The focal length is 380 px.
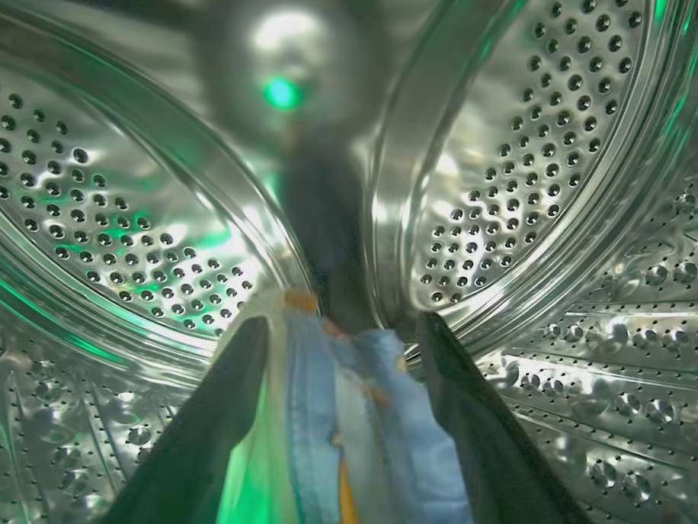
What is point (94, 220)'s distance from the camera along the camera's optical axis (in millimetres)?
281

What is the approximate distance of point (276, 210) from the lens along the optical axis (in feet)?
0.878

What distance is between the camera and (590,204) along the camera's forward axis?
0.295 metres

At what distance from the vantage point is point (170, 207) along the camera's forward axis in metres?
0.280

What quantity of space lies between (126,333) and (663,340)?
40.0 centimetres

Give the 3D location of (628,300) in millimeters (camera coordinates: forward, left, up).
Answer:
(258, -196, -27)

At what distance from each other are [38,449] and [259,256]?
186 mm

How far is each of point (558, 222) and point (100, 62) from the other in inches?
13.54

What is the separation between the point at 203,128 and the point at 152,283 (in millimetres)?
148

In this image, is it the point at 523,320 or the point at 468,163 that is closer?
the point at 468,163

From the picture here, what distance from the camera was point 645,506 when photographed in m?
0.194

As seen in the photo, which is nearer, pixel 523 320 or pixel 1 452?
pixel 1 452

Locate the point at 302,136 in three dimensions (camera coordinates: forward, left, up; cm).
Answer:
(23.9, 3.0, 8.0)

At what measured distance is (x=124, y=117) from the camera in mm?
238

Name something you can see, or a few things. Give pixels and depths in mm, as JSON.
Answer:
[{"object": "perforated steel drum", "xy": [95, 205], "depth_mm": 276}]

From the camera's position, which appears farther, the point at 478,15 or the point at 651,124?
the point at 651,124

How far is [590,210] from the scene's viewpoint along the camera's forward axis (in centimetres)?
29.7

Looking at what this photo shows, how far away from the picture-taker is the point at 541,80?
0.826 feet
